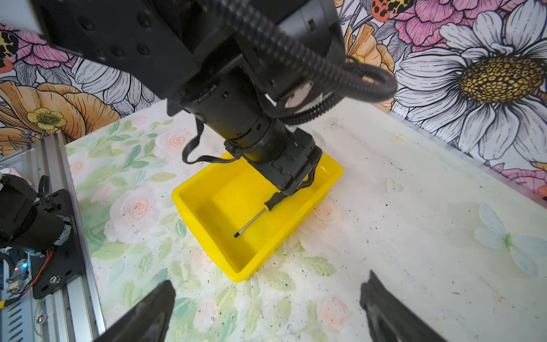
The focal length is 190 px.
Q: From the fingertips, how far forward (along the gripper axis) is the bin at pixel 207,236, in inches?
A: 5.9 inches
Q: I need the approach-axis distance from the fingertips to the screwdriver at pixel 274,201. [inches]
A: 9.6 inches
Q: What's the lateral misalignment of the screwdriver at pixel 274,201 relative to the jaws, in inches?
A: 0.6 inches to the right
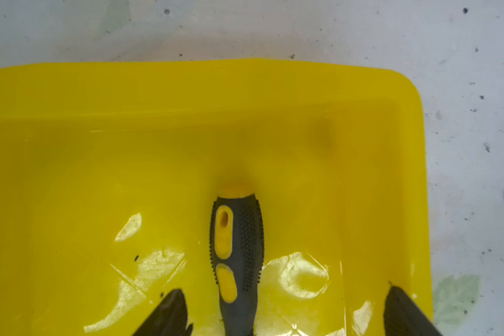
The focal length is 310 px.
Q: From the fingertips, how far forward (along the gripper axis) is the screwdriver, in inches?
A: 1.7 inches
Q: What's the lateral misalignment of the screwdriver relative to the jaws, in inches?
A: 0.9 inches to the left
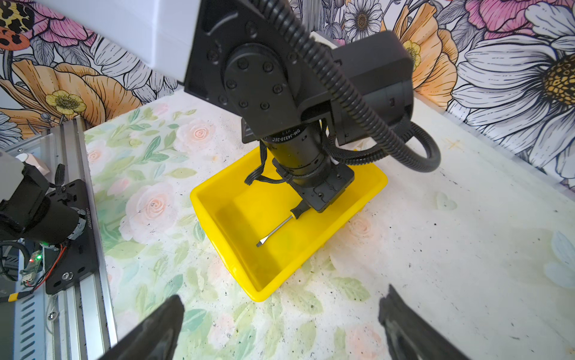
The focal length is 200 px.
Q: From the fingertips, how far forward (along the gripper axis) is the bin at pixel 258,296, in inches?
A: 3.5 inches
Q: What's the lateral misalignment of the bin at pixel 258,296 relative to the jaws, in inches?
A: 1.0 inches to the left
